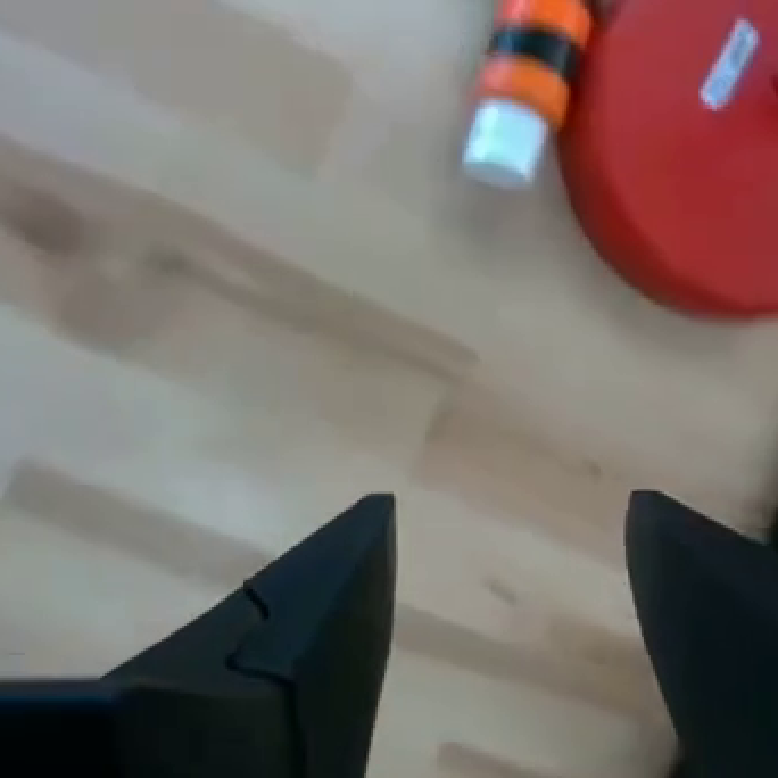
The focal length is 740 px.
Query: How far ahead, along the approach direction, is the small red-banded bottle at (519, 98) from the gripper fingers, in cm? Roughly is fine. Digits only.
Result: 18
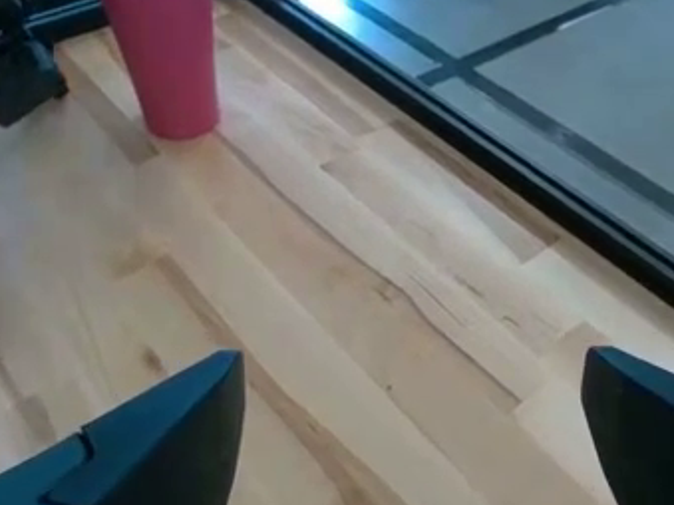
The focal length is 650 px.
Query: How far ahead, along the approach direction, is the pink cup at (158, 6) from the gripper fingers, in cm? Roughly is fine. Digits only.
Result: 36
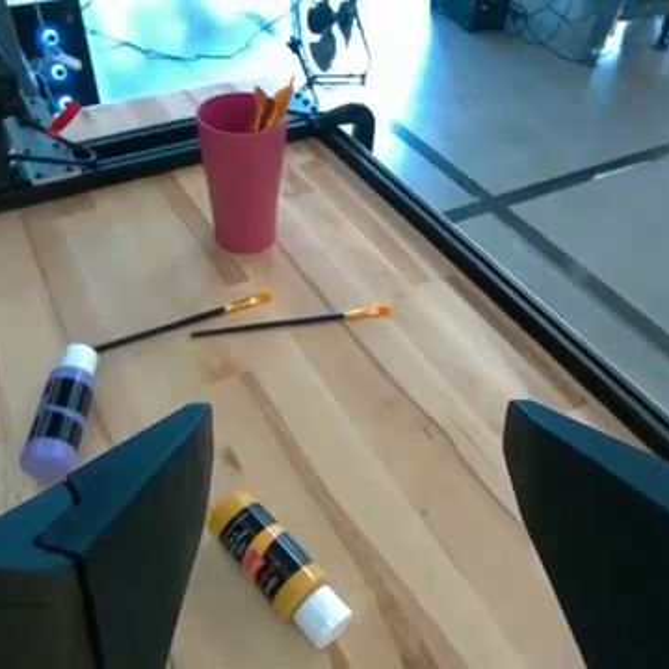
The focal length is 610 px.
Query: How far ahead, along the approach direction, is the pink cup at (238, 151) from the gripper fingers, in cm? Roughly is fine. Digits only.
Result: 42
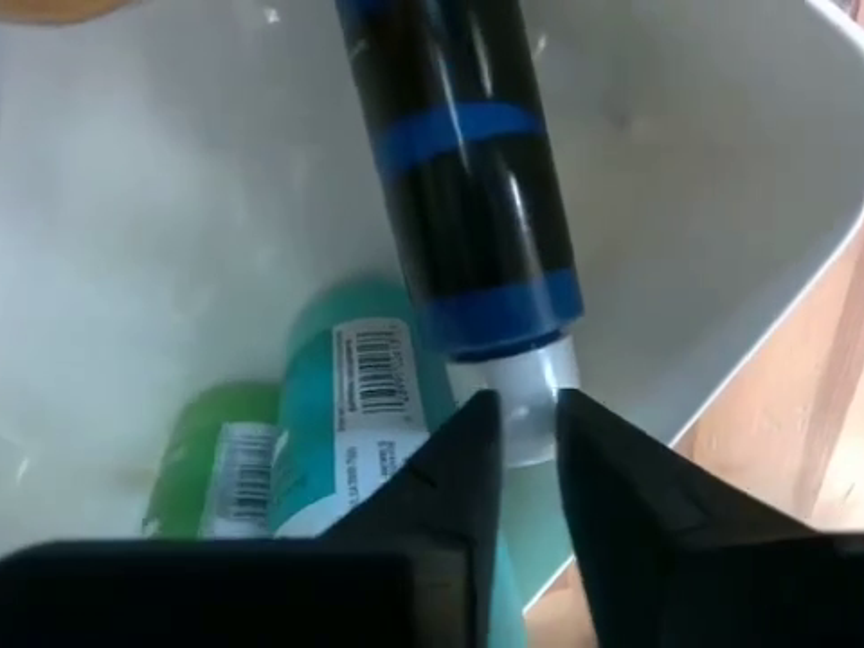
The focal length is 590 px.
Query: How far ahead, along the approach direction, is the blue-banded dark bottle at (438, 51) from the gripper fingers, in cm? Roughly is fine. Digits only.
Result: 1
